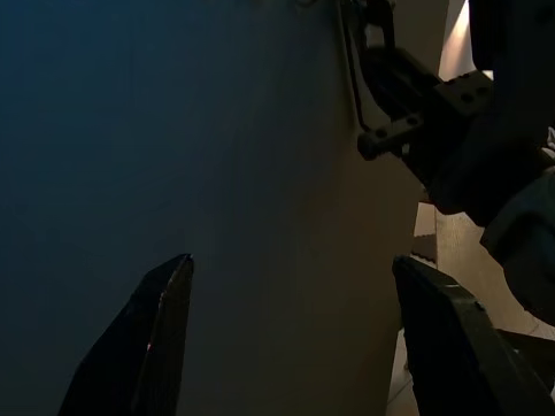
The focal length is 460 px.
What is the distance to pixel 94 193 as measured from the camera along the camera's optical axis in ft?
0.66

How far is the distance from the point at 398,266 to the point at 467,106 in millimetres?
156

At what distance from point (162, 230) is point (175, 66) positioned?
83 mm

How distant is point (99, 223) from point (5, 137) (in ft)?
0.18

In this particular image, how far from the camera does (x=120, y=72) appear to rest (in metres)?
0.20

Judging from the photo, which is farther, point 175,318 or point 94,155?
point 94,155

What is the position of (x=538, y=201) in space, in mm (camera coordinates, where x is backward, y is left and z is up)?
(-206, -115, 3)

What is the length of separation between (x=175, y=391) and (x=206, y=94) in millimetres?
183

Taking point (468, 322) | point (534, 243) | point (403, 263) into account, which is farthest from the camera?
point (534, 243)

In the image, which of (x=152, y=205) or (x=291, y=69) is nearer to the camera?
(x=152, y=205)

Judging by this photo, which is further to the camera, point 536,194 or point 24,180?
point 536,194

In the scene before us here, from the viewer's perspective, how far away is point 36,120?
174 millimetres

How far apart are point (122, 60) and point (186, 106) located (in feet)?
0.14

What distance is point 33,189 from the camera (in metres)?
0.18

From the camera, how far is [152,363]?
72 mm

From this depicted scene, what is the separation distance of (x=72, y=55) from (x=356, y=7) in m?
0.19

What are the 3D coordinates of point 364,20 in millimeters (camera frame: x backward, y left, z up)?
(-301, -57, 122)

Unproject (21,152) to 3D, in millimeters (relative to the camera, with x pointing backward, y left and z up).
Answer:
(-172, 98, 21)

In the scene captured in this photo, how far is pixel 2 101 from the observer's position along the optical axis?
163 mm

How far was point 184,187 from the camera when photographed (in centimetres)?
24.5

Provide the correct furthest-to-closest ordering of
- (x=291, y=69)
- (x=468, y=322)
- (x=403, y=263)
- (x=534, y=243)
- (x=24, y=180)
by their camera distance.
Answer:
(x=291, y=69) > (x=534, y=243) > (x=24, y=180) > (x=403, y=263) > (x=468, y=322)

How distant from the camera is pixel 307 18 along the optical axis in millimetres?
299

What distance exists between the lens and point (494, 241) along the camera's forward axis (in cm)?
22.3
